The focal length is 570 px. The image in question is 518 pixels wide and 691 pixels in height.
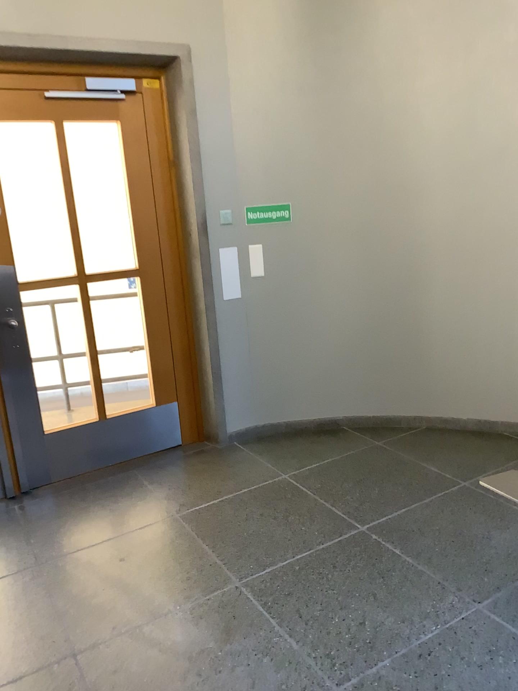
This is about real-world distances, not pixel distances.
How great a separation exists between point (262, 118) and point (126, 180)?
0.92 meters

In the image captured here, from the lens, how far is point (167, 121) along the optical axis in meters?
3.40

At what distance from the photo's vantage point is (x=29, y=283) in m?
3.26

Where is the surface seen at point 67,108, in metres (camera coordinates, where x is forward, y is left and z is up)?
(3.17, 1.05, 1.27)

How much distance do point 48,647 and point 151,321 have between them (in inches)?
78.0

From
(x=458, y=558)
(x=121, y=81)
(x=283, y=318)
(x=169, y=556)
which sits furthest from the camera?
(x=283, y=318)

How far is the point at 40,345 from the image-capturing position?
4.32 m

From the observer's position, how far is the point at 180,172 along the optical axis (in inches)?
136

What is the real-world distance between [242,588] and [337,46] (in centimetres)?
306

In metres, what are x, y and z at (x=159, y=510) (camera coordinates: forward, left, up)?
(3.07, 0.53, -0.92)

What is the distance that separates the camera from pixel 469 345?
3715 mm

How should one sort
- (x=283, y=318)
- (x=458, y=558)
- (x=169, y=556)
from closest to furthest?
(x=458, y=558)
(x=169, y=556)
(x=283, y=318)

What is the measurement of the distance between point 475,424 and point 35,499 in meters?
2.80

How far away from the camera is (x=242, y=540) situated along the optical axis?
273cm

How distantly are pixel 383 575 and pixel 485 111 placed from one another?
8.64 feet

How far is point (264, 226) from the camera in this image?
3711 mm

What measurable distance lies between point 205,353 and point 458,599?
2.10 m

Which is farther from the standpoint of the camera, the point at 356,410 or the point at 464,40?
the point at 356,410

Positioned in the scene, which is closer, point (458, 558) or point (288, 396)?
point (458, 558)

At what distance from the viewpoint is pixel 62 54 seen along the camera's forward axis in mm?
3021

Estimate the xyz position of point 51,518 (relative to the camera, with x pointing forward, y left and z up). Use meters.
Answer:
(3.06, 1.10, -0.96)

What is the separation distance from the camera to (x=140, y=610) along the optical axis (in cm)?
231

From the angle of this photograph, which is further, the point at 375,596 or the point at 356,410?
the point at 356,410
